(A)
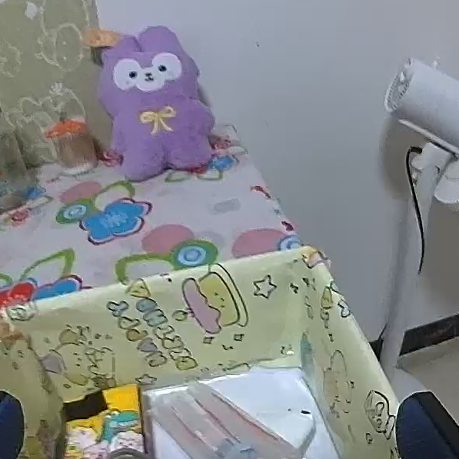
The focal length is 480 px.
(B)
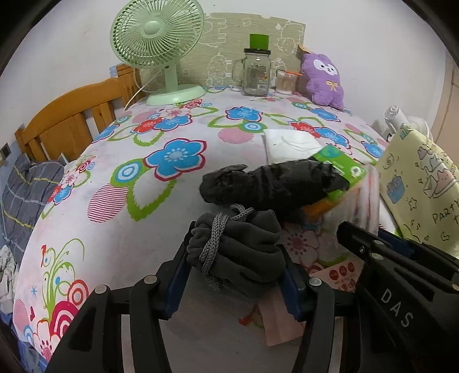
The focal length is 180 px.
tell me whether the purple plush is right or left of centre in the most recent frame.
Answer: right
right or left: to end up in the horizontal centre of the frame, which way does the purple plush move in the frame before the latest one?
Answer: right
